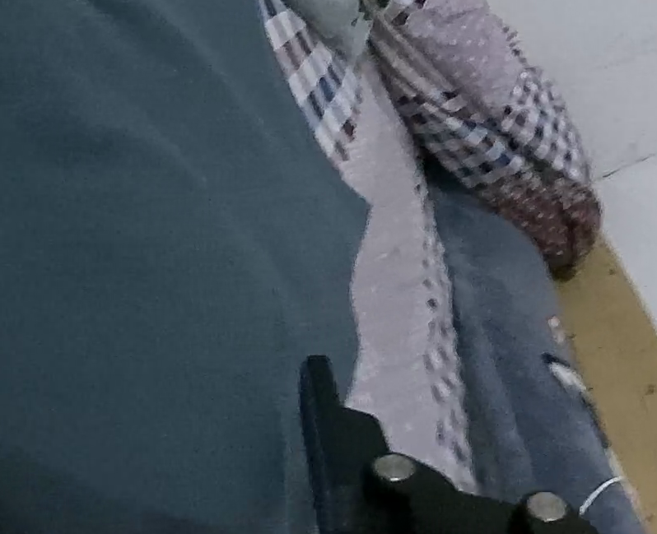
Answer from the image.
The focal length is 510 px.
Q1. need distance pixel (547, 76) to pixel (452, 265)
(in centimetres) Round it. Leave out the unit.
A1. 79

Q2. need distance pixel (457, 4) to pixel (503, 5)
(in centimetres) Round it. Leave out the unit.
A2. 50

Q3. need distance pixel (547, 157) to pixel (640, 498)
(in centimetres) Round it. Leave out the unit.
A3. 64

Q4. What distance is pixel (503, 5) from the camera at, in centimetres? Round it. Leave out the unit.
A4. 115

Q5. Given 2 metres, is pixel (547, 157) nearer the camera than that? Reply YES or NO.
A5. YES

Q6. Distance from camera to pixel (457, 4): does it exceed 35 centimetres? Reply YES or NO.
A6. YES

